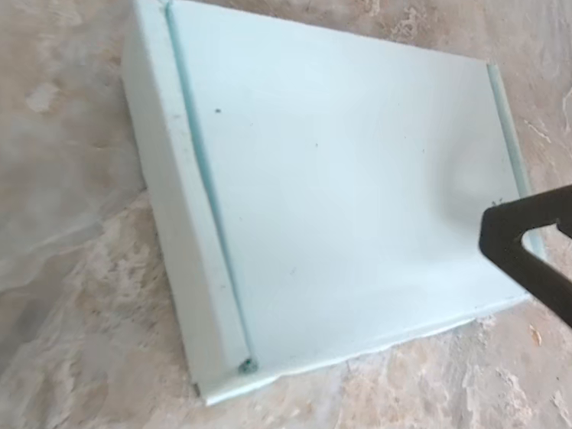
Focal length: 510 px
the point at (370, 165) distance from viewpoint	186 millimeters
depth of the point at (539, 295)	151 millimeters
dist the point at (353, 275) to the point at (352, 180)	32 millimeters
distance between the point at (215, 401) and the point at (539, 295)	114 millimeters
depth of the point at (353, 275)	169 millimeters
